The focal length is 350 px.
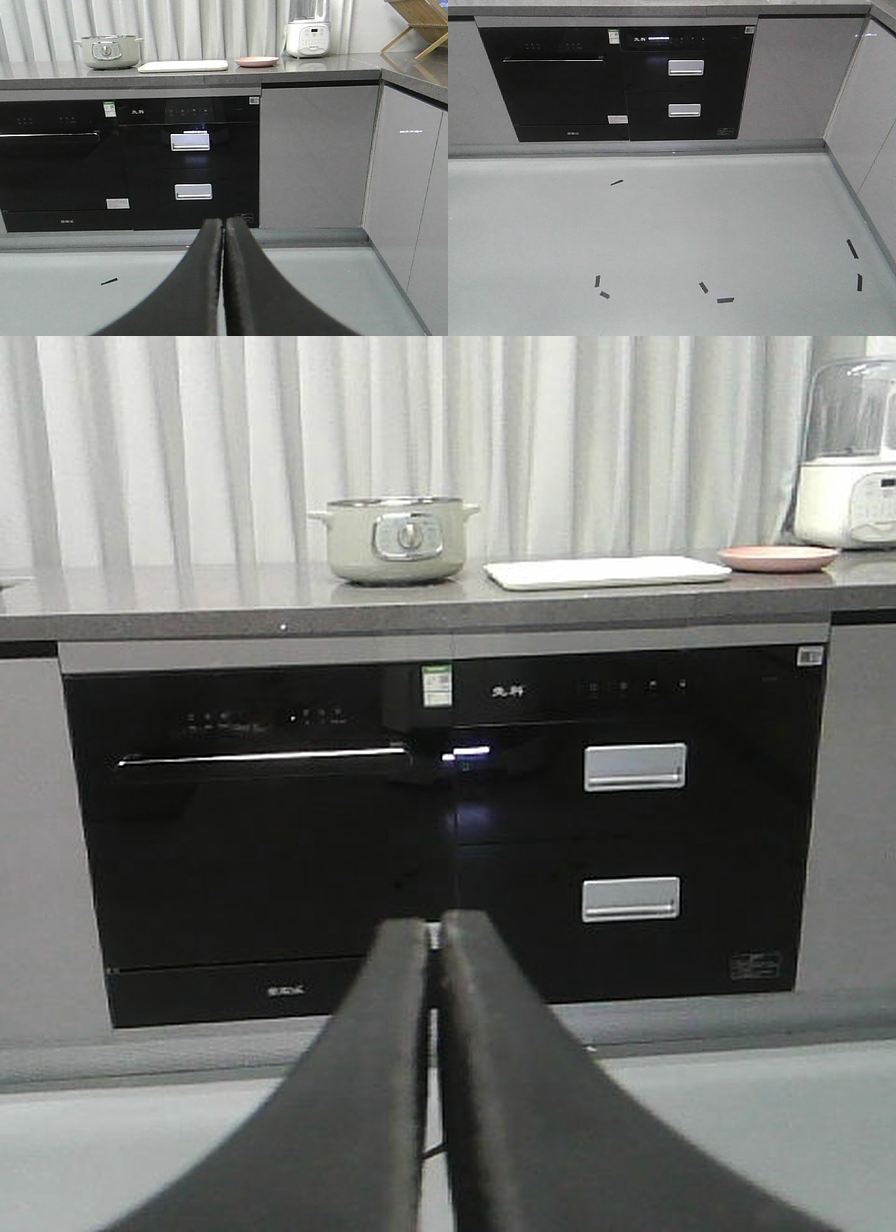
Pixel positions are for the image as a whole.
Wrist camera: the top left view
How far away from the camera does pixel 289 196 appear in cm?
158.6

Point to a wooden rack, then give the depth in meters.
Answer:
(421, 22), 1.639 meters

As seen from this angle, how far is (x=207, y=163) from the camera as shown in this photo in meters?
1.529

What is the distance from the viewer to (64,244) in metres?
1.717

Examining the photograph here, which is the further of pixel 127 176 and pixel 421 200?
pixel 127 176

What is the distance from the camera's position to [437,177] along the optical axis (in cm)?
100.6

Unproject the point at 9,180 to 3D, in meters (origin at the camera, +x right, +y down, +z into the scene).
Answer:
(-0.942, 0.054, 1.562)

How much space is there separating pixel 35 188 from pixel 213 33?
1.182m

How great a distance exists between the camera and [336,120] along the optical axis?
1.433 metres

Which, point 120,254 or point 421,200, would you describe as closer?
point 421,200

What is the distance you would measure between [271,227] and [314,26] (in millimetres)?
983

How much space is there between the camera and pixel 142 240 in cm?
170.5

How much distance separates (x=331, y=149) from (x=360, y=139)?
0.398 feet

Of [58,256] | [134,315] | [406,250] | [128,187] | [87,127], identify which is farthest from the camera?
[58,256]

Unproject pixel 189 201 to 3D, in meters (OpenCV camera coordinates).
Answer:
(-0.156, 0.154, 1.610)

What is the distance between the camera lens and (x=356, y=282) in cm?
144.4

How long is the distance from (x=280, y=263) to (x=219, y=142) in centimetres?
60.1

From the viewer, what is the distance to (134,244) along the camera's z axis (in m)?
1.715
